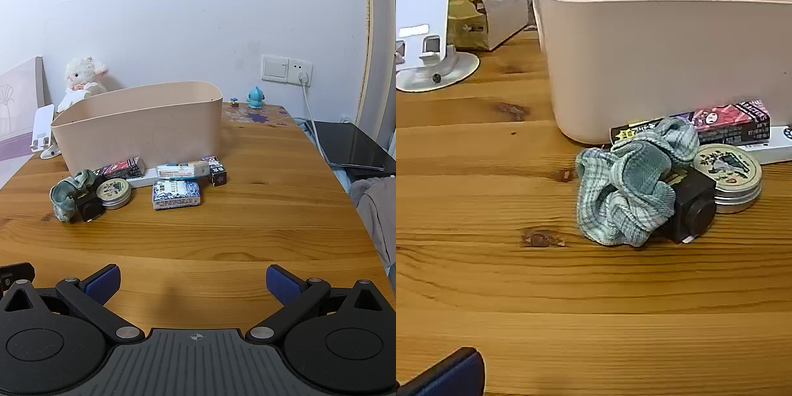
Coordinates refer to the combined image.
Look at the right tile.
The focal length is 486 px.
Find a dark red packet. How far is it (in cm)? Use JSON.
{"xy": [730, 118], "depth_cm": 32.0}
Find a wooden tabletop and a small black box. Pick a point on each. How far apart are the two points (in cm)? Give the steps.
Wooden tabletop: pixel (450, 269), depth ~ 26.6 cm
Small black box: pixel (694, 203), depth ~ 27.4 cm
Difference in the image plane ~ 14.6 cm
Depth difference = 27.4 - 26.6 = 0.8 cm
Straight-line distance = sqrt(difference in the image plane**2 + depth difference**2) = sqrt(14.6**2 + 0.8**2) = 14.6 cm
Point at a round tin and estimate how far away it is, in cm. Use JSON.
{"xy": [728, 176], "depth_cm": 30.2}
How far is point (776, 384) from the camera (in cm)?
22.0
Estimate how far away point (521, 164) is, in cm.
33.9
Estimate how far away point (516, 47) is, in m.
0.495
